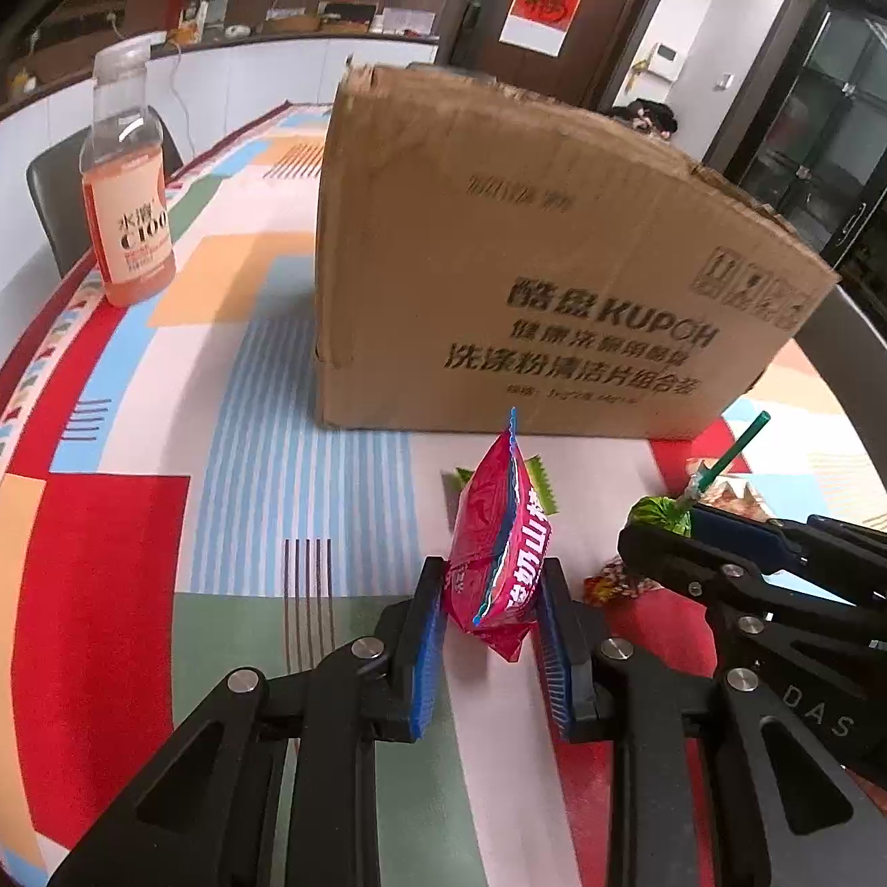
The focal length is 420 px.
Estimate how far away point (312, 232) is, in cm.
29.3
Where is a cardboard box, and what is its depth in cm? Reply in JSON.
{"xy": [528, 254], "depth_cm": 12.5}
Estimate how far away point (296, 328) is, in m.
0.225
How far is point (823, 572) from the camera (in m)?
0.119
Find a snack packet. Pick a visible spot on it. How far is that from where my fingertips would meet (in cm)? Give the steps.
Where the fingertips would meet: pixel (490, 573), depth ≈ 13.1 cm
Snack packet: pixel (501, 525), depth ≈ 9.9 cm
Ahead = object depth − fingertip depth = 9.9 − 13.1 = -3.2 cm
Right of the fingertips ≈ 0.3 cm
Down from the fingertips ≈ -2.0 cm
Total distance = √(ahead² + right² + down²) = √((-3.2)² + 0.3² + (-2.0)²) = 3.8 cm
